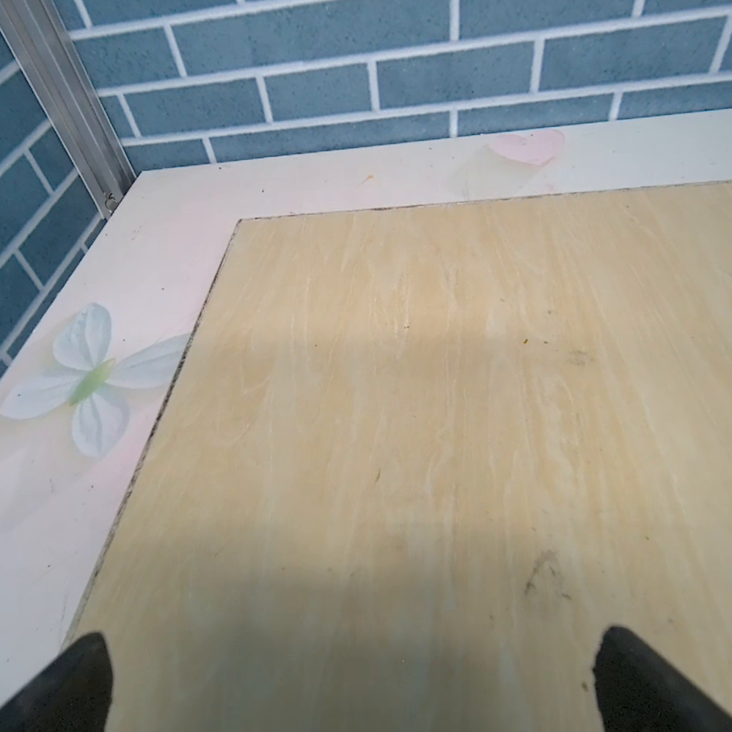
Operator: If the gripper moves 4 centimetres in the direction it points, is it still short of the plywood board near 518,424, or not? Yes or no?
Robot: yes
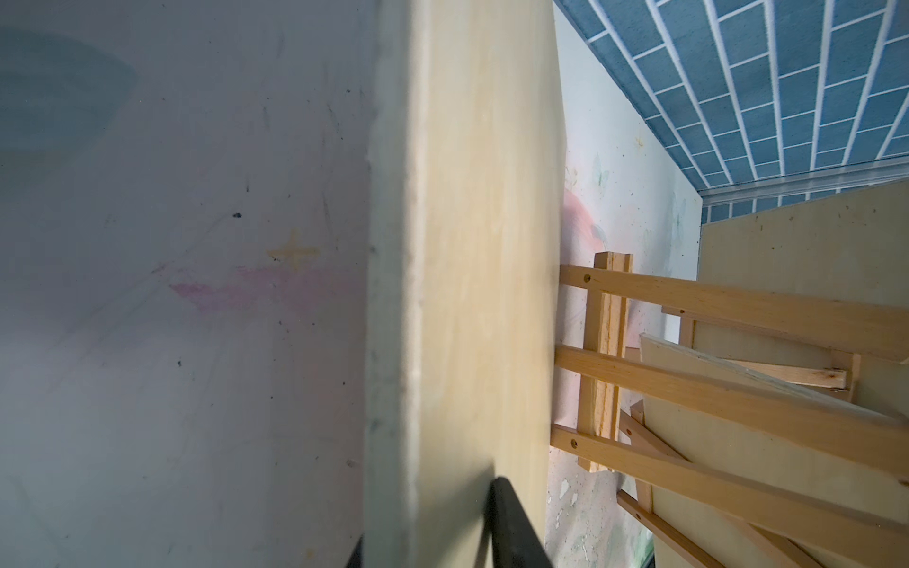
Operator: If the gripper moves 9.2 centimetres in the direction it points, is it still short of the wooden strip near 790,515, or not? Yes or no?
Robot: no
